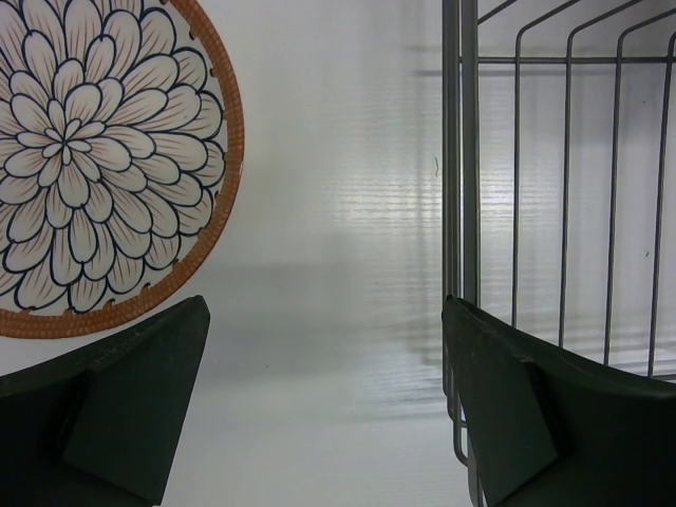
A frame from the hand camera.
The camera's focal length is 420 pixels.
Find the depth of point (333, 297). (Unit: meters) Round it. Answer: 0.25 m
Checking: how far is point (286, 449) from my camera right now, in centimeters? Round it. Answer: 26 cm
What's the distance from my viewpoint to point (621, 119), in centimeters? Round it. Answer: 25 cm
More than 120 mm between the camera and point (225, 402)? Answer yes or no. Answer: yes
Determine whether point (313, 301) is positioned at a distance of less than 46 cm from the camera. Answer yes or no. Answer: yes
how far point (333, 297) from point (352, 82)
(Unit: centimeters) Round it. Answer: 13 cm
